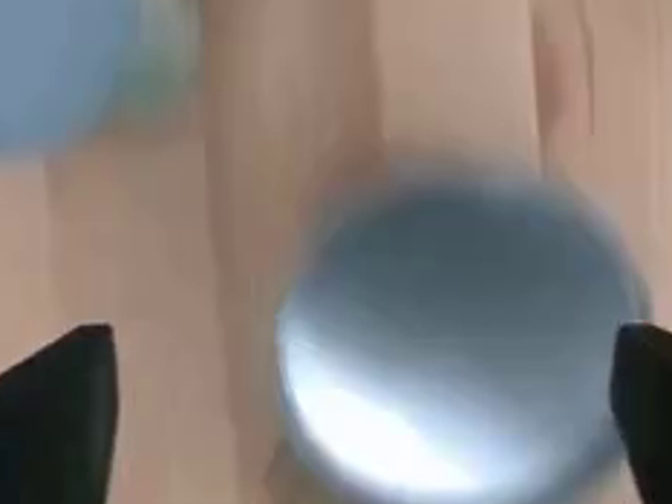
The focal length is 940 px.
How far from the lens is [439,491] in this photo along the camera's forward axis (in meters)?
0.17

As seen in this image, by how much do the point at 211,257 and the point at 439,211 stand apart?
11.4cm

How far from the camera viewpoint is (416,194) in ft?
0.52

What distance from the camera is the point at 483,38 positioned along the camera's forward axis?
0.25 meters

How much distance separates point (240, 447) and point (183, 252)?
5.8 cm

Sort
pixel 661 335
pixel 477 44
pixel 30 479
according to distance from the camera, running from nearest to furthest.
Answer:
pixel 30 479, pixel 661 335, pixel 477 44

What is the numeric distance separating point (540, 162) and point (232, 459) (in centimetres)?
11.9

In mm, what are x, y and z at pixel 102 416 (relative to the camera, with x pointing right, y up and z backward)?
(-24, -17, -97)

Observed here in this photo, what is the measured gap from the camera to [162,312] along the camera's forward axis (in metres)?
0.26

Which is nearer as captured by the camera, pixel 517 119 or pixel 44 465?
pixel 44 465

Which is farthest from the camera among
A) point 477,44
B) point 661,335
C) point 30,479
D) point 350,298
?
point 477,44

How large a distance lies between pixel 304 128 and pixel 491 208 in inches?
4.15

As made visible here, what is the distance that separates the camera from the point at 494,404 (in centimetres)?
16.4

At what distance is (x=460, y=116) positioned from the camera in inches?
9.96

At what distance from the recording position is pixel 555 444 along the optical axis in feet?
0.54

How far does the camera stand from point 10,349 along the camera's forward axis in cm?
26.6

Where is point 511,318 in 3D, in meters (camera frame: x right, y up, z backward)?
(0.030, -0.011, -0.162)

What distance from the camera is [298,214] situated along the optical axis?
25.8 centimetres

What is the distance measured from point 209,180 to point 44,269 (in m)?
0.05

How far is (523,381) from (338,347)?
0.03 meters

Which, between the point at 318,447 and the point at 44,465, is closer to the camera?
the point at 44,465

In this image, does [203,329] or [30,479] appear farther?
[203,329]

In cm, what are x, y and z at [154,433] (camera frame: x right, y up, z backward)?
(-5.2, -5.1, -26.8)
